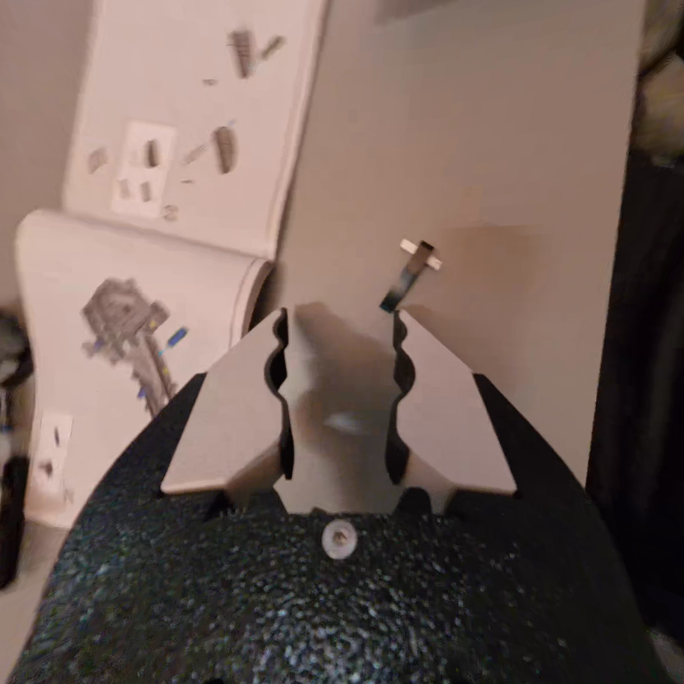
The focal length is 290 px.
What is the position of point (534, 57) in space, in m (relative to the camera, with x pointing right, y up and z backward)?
(0.100, 0.148, -0.149)

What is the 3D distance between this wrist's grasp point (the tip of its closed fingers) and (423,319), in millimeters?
46

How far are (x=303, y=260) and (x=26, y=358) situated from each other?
0.18 metres

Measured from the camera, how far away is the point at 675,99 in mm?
787

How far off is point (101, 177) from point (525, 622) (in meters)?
0.24

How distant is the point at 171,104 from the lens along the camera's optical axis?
0.16 m

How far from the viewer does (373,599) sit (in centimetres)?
4.3

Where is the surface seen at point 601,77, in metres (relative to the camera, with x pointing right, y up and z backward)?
(0.134, 0.136, -0.148)

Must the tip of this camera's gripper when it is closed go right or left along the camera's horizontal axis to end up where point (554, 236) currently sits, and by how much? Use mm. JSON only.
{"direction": "right", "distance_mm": 114}

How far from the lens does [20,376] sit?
17.5 centimetres

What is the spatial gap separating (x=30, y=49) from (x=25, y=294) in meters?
0.14

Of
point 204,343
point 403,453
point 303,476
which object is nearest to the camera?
point 403,453

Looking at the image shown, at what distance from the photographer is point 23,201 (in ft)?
0.56

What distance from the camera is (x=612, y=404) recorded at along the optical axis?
0.19 metres

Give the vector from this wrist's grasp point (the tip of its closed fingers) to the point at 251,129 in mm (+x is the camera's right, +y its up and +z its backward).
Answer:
(-50, 104, -7)

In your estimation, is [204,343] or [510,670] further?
[204,343]

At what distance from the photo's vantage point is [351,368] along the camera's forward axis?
0.538 ft

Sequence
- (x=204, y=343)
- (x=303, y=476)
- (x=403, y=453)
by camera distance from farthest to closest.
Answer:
(x=303, y=476)
(x=204, y=343)
(x=403, y=453)

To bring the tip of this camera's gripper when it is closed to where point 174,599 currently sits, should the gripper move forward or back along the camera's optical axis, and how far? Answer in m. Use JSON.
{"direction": "back", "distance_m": 0.110}

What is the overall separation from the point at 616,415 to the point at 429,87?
23.4cm

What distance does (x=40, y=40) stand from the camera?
6.53 inches

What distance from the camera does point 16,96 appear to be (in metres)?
0.17

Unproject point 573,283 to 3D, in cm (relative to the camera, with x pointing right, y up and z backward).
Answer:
(12.4, 3.1, -15.4)

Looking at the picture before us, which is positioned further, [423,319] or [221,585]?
[423,319]

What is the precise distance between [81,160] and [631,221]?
14.27 inches

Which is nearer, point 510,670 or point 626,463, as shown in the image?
point 510,670

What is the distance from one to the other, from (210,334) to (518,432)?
0.14 meters
